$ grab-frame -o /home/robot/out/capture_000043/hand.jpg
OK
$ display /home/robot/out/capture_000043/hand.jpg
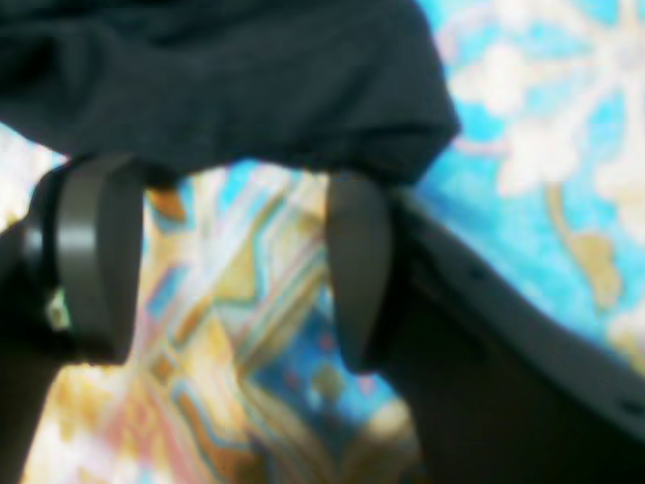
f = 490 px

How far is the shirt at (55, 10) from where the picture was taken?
Depth: 13 centimetres.

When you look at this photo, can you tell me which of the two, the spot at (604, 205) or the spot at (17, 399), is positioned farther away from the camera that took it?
The spot at (604, 205) is deeper.

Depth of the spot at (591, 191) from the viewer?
10 centimetres from the camera.

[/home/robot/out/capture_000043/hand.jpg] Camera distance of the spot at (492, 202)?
11 centimetres.

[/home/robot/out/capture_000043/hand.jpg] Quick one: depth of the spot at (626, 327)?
The depth is 10 centimetres.

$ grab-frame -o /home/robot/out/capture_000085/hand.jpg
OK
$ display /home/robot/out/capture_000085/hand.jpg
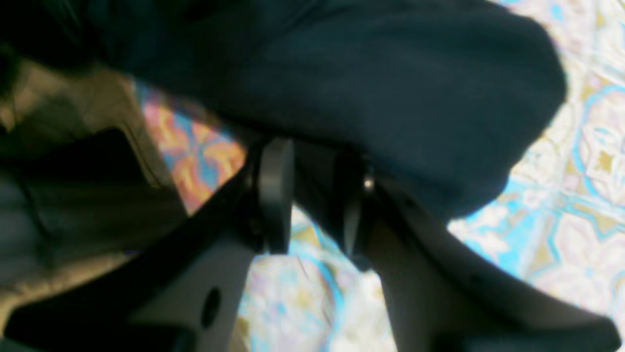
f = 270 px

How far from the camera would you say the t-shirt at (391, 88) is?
Its depth is about 15 centimetres.

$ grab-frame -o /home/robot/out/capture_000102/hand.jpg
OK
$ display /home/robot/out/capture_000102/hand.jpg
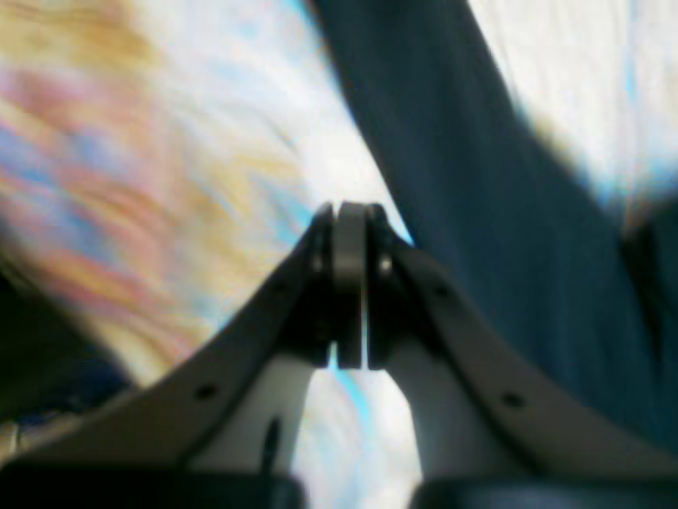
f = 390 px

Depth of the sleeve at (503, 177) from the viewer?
The depth is 18 centimetres.

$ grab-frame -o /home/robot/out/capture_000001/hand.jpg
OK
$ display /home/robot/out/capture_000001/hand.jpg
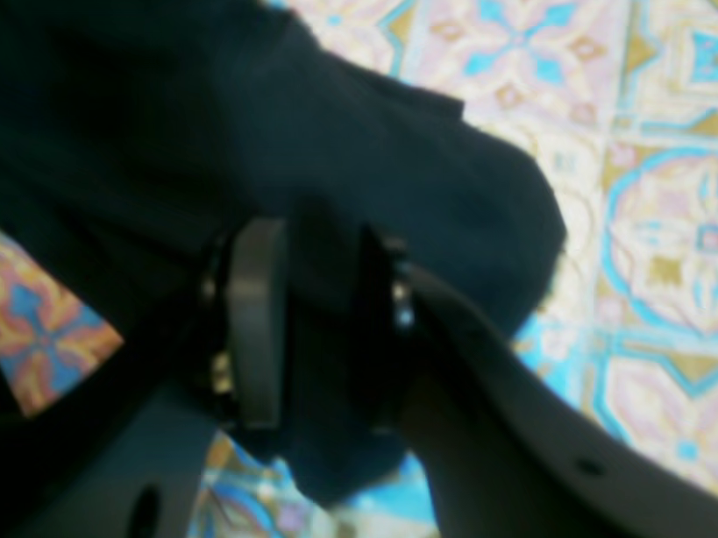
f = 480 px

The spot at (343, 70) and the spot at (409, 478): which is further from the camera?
The spot at (343, 70).

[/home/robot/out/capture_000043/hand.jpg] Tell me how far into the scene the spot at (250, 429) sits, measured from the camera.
13 centimetres.

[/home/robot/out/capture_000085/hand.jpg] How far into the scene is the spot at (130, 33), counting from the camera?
Depth: 16 centimetres.

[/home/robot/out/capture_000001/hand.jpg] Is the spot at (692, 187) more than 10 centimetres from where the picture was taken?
yes

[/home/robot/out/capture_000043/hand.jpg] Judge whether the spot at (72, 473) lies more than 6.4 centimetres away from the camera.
yes

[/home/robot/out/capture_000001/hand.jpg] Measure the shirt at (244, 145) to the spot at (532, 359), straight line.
Somewhere around 15 centimetres.

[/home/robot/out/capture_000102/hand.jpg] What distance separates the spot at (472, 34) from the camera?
I'd say 17 centimetres.

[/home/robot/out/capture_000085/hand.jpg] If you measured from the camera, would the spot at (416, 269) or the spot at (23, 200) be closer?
The spot at (416, 269) is closer.

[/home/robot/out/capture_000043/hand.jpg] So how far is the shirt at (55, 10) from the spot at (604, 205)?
About 14 centimetres apart.

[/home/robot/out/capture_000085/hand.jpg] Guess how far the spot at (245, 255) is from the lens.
About 9 centimetres from the camera.

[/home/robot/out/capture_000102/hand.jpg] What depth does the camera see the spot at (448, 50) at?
It's 17 centimetres away.

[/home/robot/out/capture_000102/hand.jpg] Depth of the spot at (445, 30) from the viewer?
Maybe 17 centimetres.

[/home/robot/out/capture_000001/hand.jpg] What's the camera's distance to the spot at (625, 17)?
24 centimetres or so.

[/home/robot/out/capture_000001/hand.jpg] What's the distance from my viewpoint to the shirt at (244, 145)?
Roughly 19 centimetres from the viewpoint.

